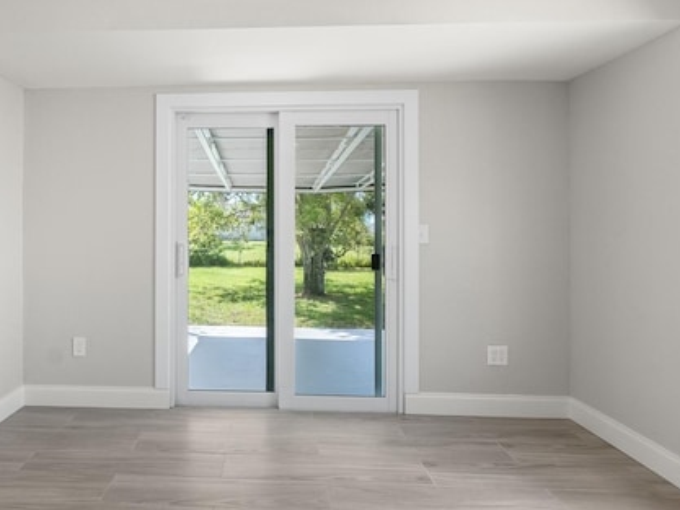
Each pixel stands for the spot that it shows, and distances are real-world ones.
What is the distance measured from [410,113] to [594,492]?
233 centimetres

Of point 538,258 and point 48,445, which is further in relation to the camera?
point 538,258

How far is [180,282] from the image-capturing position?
3.69m

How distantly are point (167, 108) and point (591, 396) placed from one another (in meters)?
3.26

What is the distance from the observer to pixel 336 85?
357cm

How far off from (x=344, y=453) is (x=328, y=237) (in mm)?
1404

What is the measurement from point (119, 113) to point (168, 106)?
13.3 inches

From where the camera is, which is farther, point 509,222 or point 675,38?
point 509,222

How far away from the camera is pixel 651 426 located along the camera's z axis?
3.01 m

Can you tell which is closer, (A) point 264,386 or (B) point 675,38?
(B) point 675,38

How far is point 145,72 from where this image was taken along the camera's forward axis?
3166 millimetres

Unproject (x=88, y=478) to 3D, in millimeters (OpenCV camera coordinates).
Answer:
(-1224, 1084, 2579)

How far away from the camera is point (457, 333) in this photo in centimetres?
370

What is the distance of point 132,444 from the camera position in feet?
9.84

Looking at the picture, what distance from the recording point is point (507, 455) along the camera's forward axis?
308 centimetres

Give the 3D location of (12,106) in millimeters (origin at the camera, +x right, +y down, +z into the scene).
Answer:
(-2137, -967, 3322)

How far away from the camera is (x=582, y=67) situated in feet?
11.0

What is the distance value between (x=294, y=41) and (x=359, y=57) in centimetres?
44

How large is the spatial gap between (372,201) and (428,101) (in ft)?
2.44

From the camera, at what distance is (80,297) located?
356 cm

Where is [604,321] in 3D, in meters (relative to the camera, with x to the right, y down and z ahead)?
(1.54, 0.39, 3.39)
